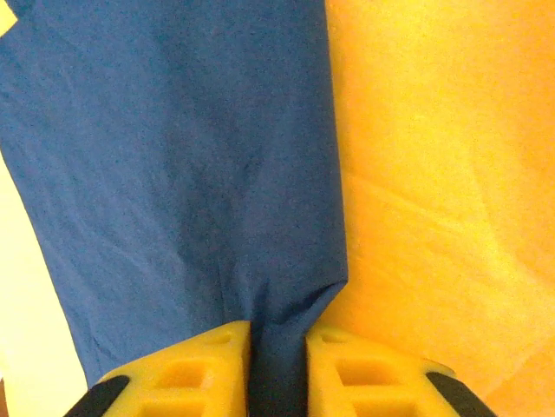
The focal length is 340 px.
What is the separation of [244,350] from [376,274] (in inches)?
1.40

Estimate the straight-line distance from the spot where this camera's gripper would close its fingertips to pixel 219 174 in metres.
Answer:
0.048

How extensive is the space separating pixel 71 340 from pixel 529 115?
0.530 feet

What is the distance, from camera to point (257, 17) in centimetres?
7.9

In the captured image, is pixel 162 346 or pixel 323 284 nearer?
pixel 323 284

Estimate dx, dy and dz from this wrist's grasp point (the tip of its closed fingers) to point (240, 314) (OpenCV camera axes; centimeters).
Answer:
(-1.0, -0.5, 0.4)

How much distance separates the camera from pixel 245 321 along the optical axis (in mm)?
87

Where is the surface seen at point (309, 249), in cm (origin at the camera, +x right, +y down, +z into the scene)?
(0.9, 1.0, 8.5)

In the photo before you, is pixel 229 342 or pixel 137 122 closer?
pixel 229 342

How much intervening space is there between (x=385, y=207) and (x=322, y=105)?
1.08 inches

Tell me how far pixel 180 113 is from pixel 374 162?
0.054m

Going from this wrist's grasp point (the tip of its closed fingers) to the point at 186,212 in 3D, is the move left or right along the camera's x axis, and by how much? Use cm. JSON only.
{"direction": "left", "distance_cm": 2.6}

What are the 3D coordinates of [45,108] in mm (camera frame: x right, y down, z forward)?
(-79, -35, 117)

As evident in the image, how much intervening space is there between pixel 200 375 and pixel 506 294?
6.7 cm

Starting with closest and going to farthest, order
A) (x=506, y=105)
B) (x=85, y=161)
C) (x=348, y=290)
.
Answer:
(x=506, y=105), (x=348, y=290), (x=85, y=161)

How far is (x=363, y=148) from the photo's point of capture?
77 millimetres

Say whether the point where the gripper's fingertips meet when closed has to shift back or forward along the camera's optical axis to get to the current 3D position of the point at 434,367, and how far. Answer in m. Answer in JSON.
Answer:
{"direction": "back", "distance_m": 0.028}

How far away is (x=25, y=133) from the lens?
0.122 meters

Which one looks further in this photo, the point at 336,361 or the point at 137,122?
the point at 137,122

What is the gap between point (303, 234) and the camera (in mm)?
84

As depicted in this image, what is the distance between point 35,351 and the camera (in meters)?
0.141

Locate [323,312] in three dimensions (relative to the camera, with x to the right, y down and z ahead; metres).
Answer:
(0.012, 0.025, 0.084)

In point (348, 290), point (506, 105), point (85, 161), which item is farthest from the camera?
point (85, 161)

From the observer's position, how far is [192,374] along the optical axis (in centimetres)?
7.1

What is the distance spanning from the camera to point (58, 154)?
0.118m

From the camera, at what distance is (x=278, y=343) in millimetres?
85
